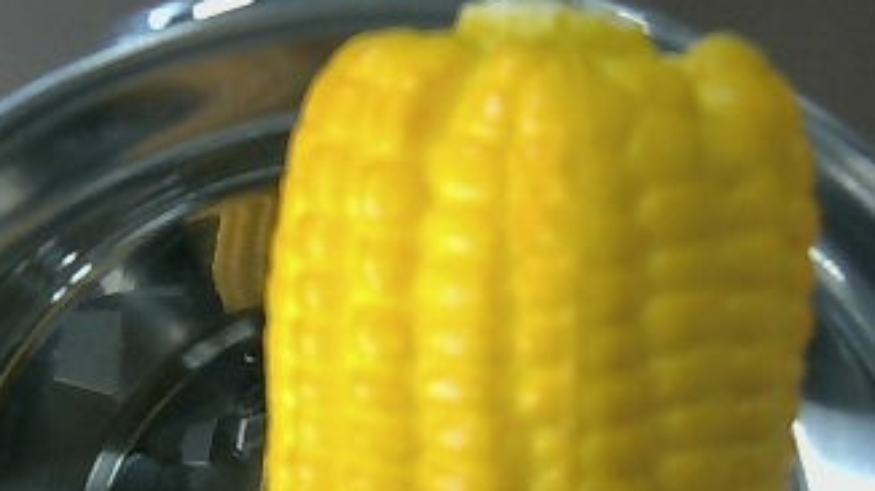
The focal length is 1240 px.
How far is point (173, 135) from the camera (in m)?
0.177
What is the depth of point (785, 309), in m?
0.104
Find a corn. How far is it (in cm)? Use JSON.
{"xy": [540, 280], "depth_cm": 9.7}
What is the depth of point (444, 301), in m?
0.099
